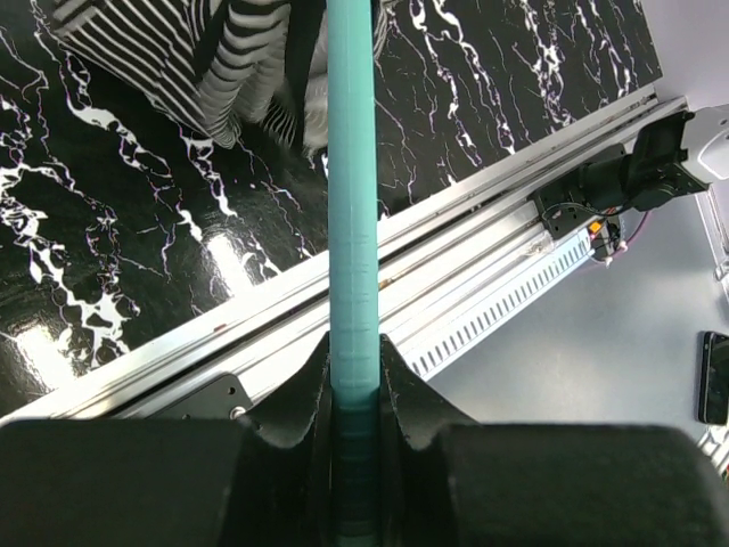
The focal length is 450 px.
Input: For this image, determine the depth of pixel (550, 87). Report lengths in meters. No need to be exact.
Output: approximately 0.58 m
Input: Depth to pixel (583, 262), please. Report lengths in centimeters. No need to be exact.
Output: approximately 59 cm
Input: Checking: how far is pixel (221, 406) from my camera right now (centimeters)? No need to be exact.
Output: approximately 8 cm
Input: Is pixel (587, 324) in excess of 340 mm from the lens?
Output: yes
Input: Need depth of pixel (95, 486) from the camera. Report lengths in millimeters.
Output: approximately 31 mm
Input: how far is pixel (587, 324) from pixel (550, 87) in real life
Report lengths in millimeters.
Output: approximately 319 mm
